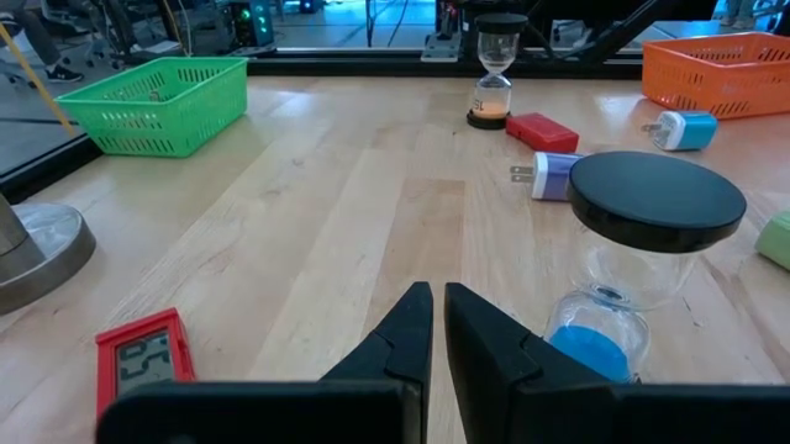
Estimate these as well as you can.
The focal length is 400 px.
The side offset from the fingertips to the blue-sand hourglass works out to 0.060 m to the right.
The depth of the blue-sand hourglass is 0.107 m.
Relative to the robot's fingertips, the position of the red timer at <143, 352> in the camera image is lower.
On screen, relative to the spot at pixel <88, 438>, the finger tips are higher.
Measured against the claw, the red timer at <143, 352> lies left.
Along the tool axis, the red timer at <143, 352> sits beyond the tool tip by 0.053 m.
